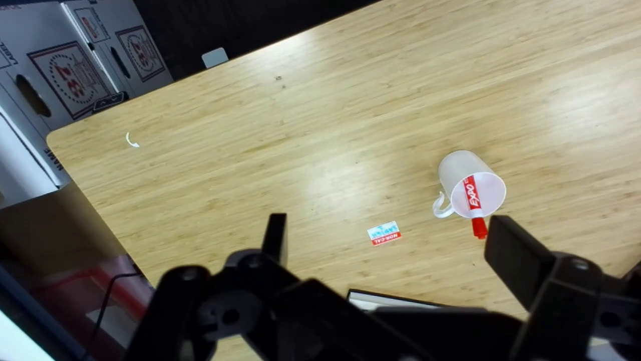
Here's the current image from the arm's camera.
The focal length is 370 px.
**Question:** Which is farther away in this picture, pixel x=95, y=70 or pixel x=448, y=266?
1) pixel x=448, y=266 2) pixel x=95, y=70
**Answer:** 2) pixel x=95, y=70

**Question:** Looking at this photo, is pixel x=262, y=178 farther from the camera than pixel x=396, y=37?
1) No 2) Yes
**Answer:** 2) Yes

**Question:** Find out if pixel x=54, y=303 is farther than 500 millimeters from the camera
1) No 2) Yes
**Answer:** 2) Yes

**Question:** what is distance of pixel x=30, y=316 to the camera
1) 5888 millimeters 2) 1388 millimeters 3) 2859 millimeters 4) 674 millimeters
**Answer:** 4) 674 millimeters

